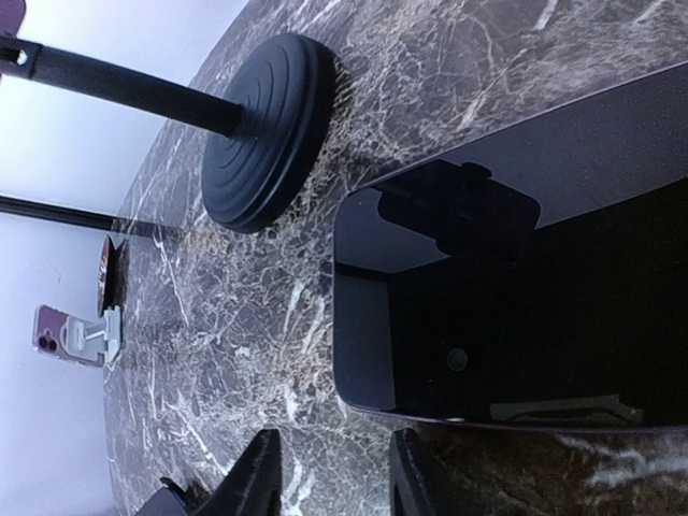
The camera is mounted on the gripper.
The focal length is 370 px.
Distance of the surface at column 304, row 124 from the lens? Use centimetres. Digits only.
14.5
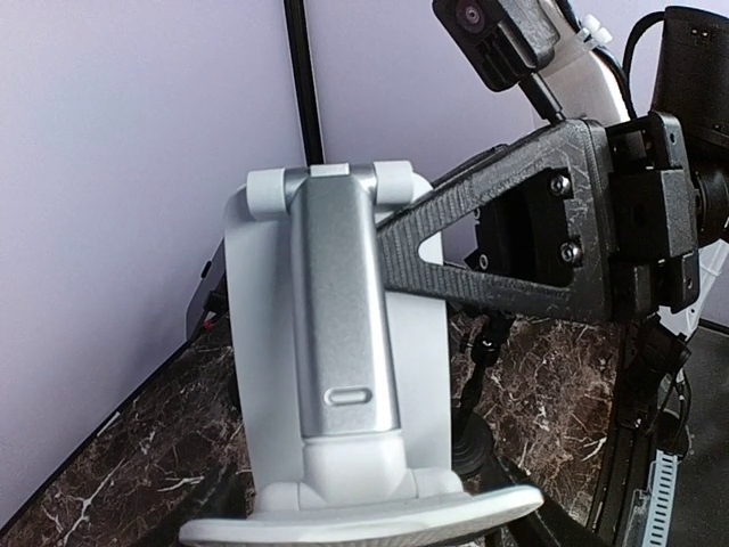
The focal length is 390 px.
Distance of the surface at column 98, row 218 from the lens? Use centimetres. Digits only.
49.2
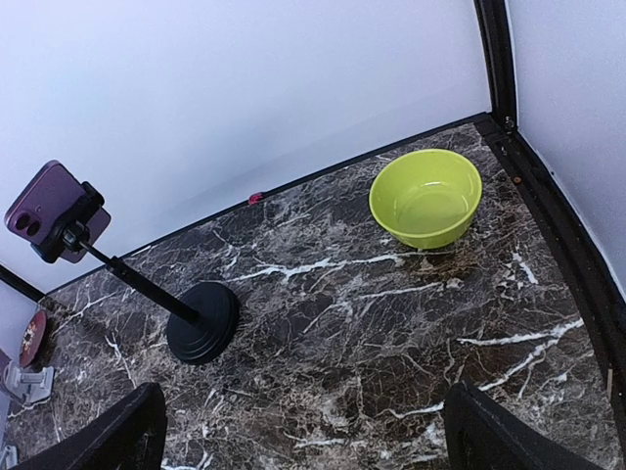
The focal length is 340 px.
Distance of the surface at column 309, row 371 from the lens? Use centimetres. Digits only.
31.0
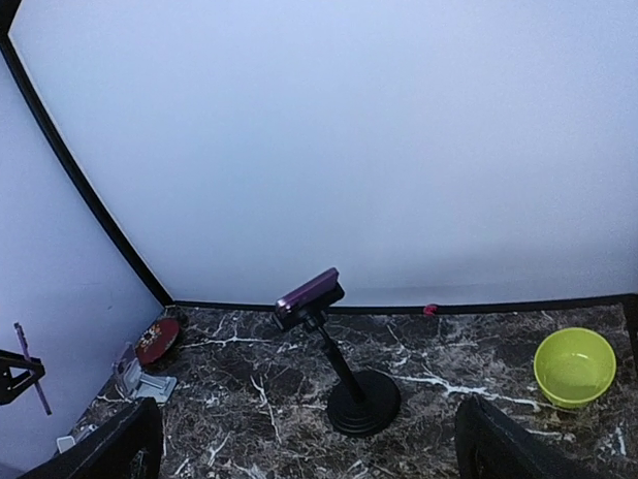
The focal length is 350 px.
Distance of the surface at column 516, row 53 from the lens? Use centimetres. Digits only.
32.7
